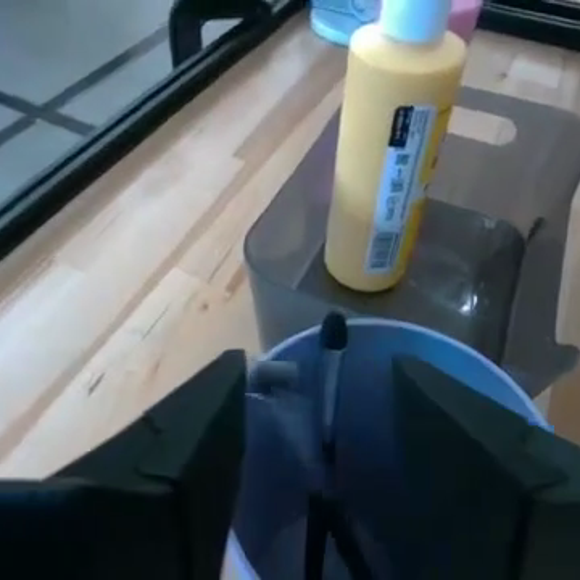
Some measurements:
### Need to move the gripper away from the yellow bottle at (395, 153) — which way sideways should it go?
left

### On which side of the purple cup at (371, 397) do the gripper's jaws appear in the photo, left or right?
left

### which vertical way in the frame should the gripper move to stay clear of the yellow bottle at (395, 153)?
down

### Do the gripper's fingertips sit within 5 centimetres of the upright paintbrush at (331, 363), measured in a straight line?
yes

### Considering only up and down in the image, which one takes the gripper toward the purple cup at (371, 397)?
down

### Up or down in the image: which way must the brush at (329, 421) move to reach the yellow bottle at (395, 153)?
up

